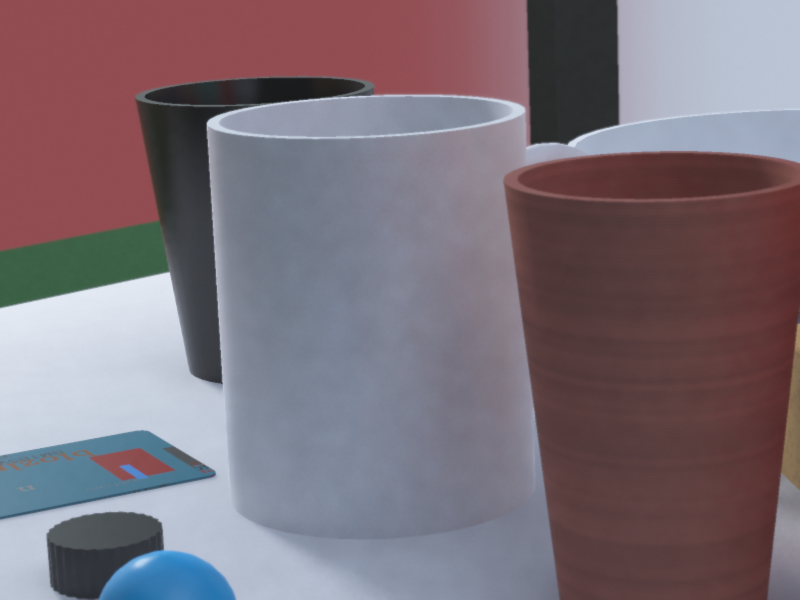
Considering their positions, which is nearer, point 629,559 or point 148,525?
point 629,559

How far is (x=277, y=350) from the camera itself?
0.504 meters

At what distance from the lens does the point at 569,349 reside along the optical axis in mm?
427

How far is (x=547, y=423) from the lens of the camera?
17.35 inches

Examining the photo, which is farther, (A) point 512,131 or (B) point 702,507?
(A) point 512,131

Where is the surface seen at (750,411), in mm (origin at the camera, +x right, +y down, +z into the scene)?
(73, 23, 427)

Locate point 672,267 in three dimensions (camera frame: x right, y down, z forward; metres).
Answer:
(0.055, -0.007, 0.412)

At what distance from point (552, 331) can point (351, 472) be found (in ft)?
0.308

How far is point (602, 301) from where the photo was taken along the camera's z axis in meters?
0.418

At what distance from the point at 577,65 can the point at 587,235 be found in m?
1.685

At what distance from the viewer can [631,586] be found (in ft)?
1.431

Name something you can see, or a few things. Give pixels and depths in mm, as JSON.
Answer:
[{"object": "cap", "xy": [98, 549], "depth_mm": 471}, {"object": "mug", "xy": [372, 313], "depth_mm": 494}]

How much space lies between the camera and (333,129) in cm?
56.2

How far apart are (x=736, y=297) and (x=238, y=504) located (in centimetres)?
16.8

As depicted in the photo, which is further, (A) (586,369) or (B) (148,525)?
(B) (148,525)

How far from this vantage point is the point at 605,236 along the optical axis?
1.355ft

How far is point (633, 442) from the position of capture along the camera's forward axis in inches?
16.74

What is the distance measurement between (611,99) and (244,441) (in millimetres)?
1640
